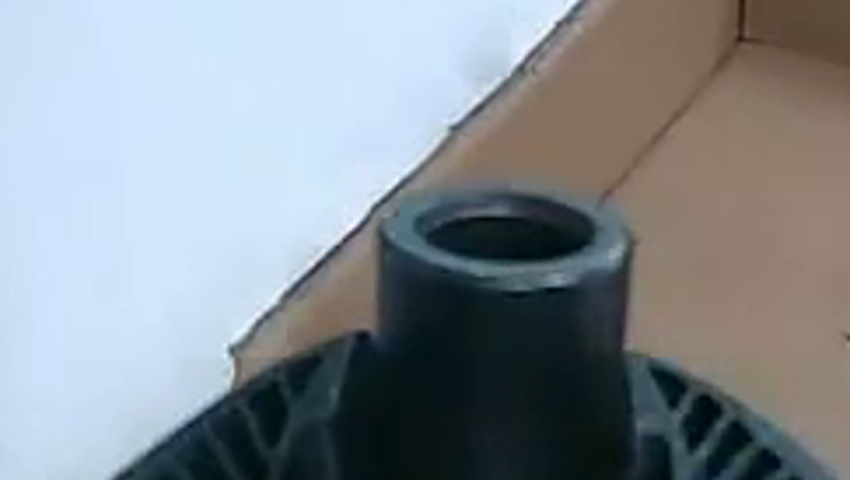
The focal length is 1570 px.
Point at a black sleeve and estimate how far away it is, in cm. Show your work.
Pixel: (501, 348)
Endpoints: (384, 443), (635, 459)
Size in pixels = sqrt((635 - 384)^2 + (459 - 443)^2) = 252 px
Physical size ≈ 1.9 cm
Distance from the camera = focal length * physical size / size in pixels = 1570 * 1.9 / 252 = 11.8 cm
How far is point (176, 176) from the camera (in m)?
0.290
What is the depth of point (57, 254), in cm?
27.8
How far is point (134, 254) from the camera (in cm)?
27.6
